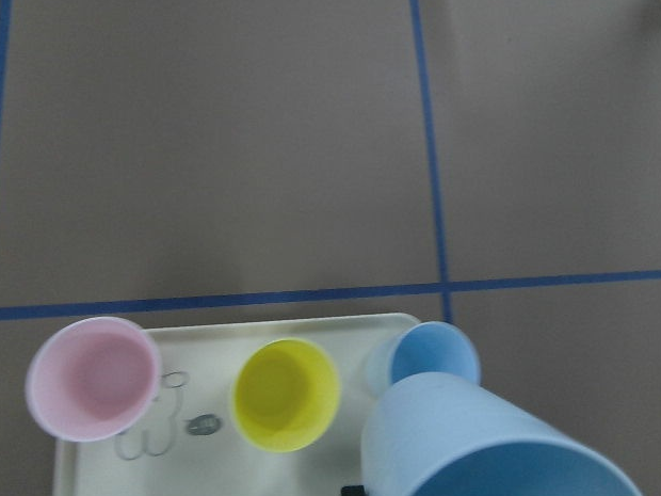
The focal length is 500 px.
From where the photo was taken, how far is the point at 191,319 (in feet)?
1.362

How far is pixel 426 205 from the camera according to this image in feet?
1.628

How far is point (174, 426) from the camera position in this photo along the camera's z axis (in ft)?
1.285

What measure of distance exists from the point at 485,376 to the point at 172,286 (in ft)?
0.984

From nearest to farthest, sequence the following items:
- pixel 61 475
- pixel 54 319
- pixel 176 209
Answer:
1. pixel 61 475
2. pixel 54 319
3. pixel 176 209

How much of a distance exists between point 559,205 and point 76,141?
0.482m

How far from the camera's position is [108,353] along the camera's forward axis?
38.8 centimetres

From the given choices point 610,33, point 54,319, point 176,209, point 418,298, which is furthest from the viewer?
point 610,33

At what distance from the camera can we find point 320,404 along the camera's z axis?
37.1cm

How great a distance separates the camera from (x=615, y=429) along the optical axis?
0.496 m

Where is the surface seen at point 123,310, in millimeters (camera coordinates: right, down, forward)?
(-168, 51, 404)

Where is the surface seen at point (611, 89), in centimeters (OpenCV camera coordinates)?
(34.0, -19.2, 59.6)

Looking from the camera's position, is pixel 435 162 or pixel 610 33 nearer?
pixel 435 162

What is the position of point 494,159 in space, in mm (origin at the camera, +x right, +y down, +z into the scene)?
(175, -95, 530)

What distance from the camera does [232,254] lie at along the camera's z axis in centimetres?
43.6

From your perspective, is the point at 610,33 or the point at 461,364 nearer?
the point at 461,364

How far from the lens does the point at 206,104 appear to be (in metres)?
0.460

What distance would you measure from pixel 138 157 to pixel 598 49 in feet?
1.804

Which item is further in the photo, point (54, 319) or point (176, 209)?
point (176, 209)

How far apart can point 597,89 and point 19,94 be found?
2.000ft

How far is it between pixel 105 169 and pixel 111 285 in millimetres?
100

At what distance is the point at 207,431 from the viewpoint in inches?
15.62

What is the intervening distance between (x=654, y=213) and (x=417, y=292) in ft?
1.050
